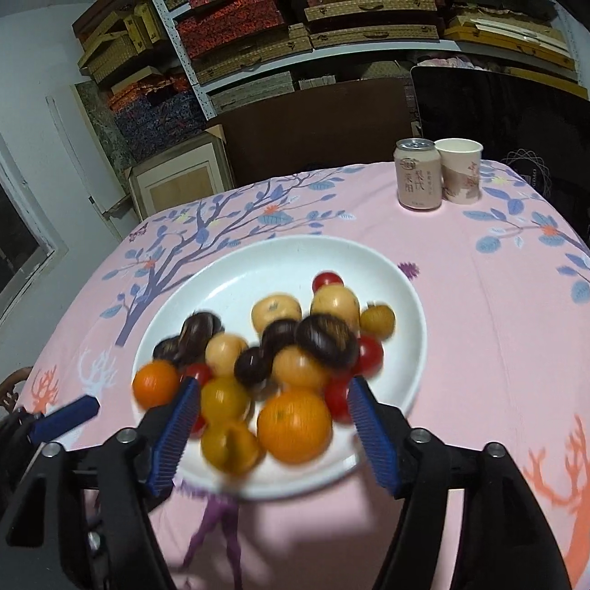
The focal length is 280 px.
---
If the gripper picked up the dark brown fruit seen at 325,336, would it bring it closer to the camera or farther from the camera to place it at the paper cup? Farther
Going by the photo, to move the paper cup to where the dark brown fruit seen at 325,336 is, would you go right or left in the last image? Left
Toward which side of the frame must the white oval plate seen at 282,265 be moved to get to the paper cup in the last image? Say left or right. Right
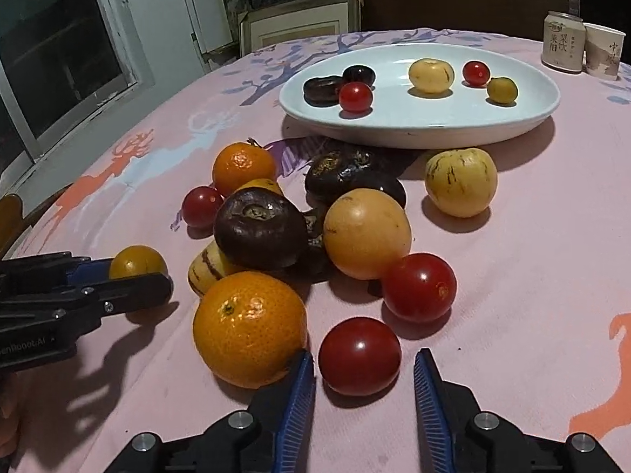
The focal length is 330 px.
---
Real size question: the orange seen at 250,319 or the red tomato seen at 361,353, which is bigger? The orange
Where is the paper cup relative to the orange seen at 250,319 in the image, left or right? Right
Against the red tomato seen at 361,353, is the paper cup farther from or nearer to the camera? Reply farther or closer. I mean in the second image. Farther
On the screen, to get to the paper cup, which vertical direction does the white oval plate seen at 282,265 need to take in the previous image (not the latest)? Up
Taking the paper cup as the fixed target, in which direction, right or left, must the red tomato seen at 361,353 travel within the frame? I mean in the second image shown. Right
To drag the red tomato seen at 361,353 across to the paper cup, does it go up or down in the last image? Up
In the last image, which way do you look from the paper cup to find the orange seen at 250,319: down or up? Down
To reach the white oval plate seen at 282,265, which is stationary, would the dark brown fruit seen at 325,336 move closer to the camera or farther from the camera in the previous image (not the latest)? Farther
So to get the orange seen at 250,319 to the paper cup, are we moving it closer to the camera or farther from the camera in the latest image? Farther
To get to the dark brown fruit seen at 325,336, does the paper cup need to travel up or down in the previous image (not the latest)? Down
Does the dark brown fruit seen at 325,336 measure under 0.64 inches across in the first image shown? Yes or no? No
